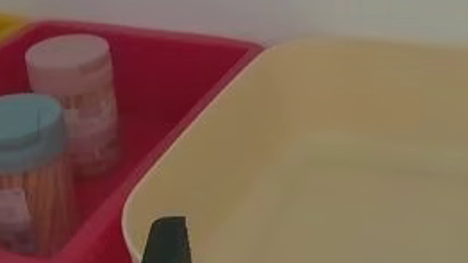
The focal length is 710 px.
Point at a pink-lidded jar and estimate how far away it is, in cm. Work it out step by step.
Pixel: (68, 67)
Opposite edges: (64, 37), (87, 174)
Size in pixels = √((87 - 64)² + (174 - 37)²) = 139 px
True size ≈ 8.6 cm
Distance = focal length × true size / size in pixels = 710 × 8.6 / 139 = 43.9 cm
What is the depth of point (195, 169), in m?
0.351
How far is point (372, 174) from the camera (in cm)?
44.4
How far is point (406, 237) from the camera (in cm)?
39.5
